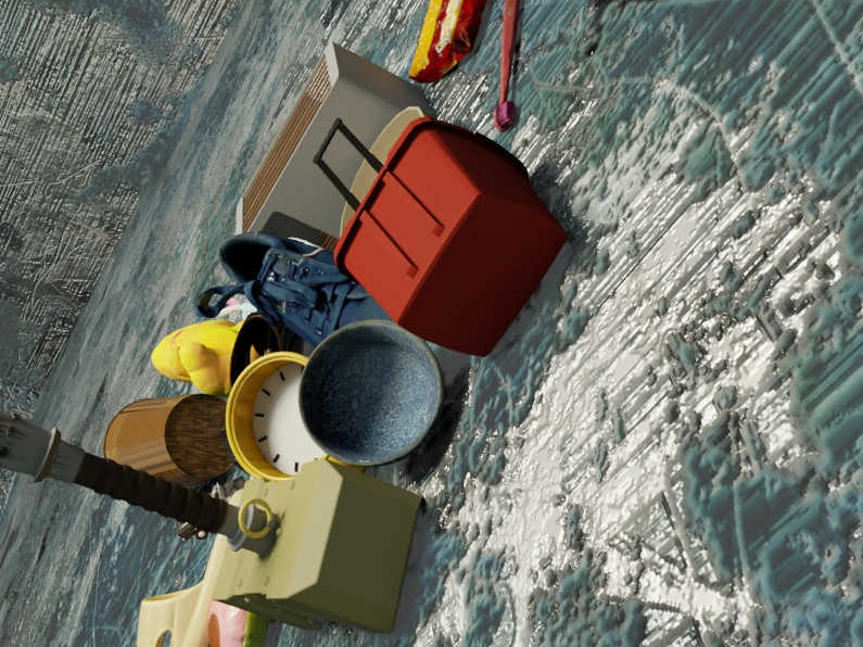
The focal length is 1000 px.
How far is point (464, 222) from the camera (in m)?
0.71
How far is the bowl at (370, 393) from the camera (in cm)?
77.8
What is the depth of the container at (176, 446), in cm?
123.0
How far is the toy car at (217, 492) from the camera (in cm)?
108.1
